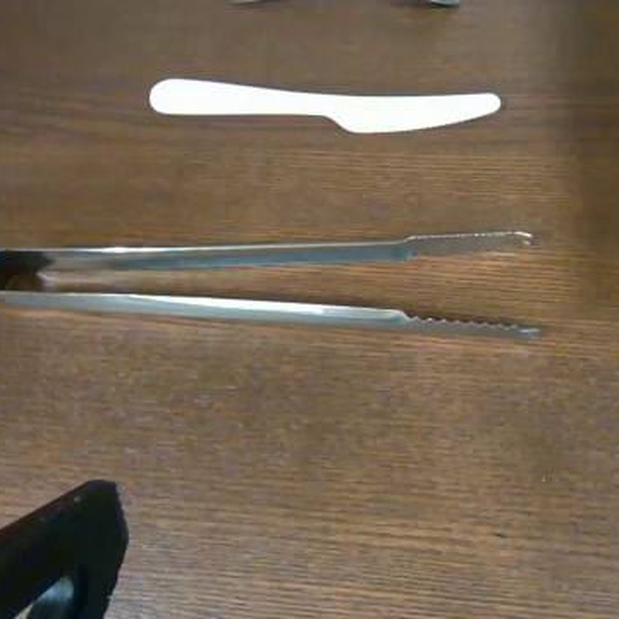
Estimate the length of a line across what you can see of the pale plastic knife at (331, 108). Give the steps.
Physical span ≈ 17.1 cm
Edge pixels: (150, 100), (483, 116)
Span in pixels = √((483 − 150)² + (116 − 100)²) = 333 px
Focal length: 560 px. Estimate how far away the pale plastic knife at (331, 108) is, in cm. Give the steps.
Depth = focal length × physical span ÷ span in pixels = 560 × 17.1 ÷ 333 = 28.8 cm
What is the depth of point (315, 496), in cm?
19.0
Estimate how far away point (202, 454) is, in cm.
20.1
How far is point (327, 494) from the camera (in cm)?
19.0
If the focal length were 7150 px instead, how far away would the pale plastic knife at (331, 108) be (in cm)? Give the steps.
Depth = focal length × physical span ÷ span in pixels = 7150 × 17.1 ÷ 333 = 367.2 cm
